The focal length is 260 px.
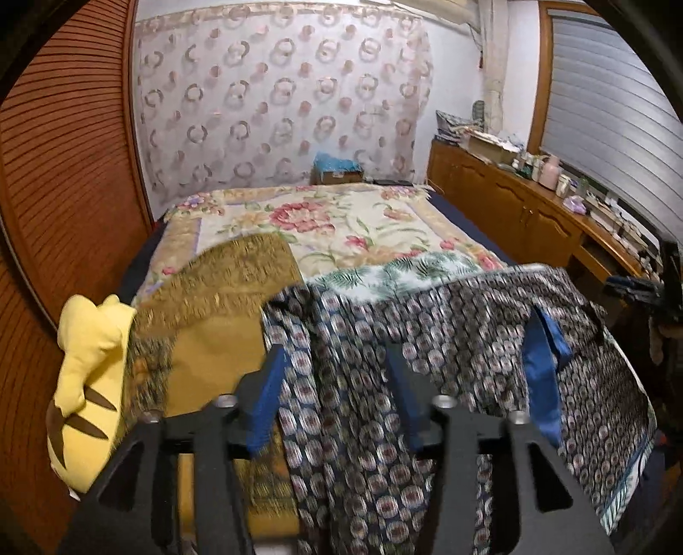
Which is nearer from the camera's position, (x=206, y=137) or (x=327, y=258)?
(x=327, y=258)

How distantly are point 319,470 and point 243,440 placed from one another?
0.333 feet

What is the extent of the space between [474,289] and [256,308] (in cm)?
26.8

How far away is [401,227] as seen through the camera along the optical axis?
104.3 cm

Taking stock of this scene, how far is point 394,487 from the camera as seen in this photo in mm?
149

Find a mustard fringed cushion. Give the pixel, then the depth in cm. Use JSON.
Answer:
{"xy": [231, 278], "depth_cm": 24.7}

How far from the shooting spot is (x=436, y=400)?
75 millimetres

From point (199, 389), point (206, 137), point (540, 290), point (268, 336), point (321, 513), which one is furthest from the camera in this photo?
point (206, 137)

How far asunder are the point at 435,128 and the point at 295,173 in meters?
1.233

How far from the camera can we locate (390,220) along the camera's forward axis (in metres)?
1.088

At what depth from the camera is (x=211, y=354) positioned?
18.4 centimetres

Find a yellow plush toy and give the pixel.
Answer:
(90,384)

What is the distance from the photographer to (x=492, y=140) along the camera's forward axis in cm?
132.8

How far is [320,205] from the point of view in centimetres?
114.9

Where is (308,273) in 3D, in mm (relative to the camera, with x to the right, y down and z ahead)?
(-76, -40, 761)

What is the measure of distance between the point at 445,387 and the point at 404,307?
0.107m

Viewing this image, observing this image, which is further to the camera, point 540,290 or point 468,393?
point 540,290

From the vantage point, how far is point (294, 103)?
1492mm

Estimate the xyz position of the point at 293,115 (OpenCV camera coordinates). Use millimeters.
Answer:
(-292, -1201, 1552)
